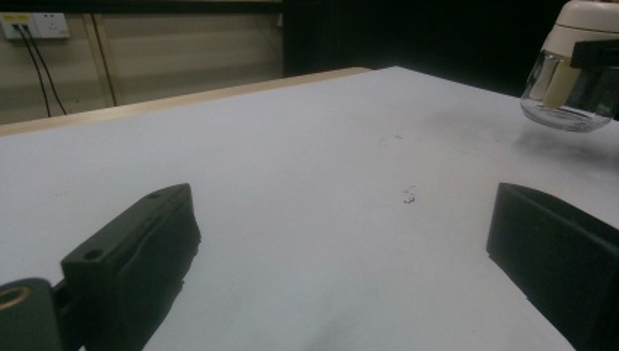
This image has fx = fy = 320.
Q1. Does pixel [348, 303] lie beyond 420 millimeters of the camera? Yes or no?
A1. No.

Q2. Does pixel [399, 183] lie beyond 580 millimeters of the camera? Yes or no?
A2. No.

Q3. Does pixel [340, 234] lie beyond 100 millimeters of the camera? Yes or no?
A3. Yes.

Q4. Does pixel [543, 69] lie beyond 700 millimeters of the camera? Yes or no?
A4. No.

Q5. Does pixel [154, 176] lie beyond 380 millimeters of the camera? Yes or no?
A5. No.

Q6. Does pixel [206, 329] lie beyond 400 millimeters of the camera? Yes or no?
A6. No.

